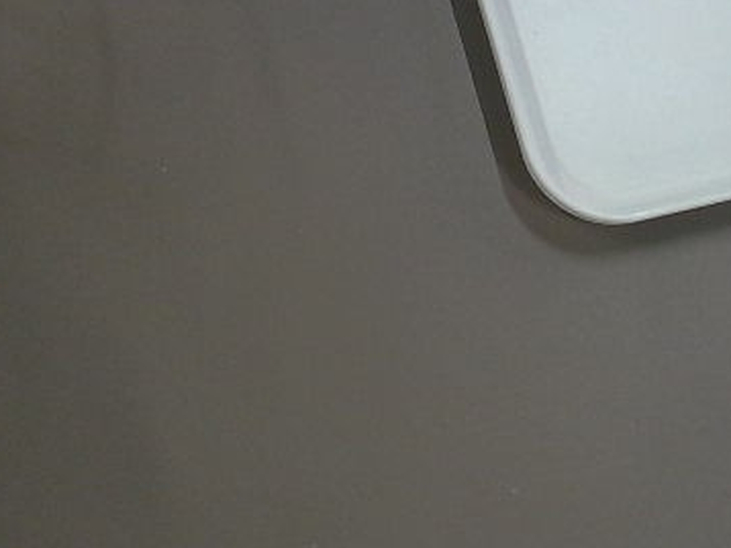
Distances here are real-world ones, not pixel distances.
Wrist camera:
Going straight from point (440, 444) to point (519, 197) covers 10 centimeters.
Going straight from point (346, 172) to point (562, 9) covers 11 centimeters.
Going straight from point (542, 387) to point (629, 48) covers 14 centimeters.
